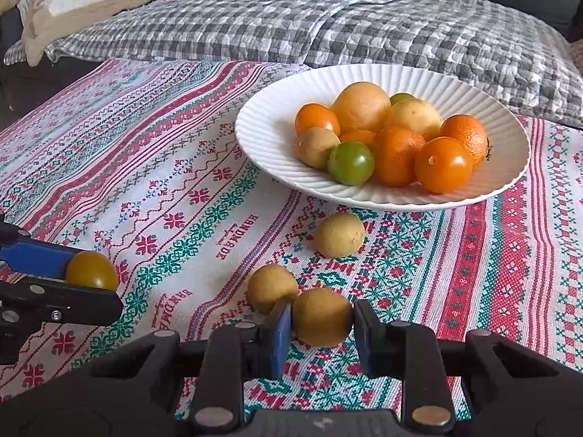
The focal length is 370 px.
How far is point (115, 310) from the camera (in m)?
0.152
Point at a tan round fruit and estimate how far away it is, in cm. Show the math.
Position in the image: (321, 315)
Edges: (322, 287), (322, 346)
Apparent span = 346 - 287 = 59 px
Real span: about 2.3 cm
Distance = focal length * real span / apparent span = 370 * 2.3 / 59 = 14.4 cm
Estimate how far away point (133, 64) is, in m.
0.506
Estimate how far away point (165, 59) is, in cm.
49.0
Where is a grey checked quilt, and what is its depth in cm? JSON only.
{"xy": [304, 20], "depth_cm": 41.3}
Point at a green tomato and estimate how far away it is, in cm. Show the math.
Position in the image: (350, 162)
Edges: (328, 158), (374, 168)
Apparent span = sqrt((374 - 328)^2 + (168 - 158)^2) = 47 px
Real span: about 2.7 cm
Distance = focal length * real span / apparent span = 370 * 2.7 / 47 = 21.3 cm
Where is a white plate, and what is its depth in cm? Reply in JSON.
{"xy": [265, 119], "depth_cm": 26.7}
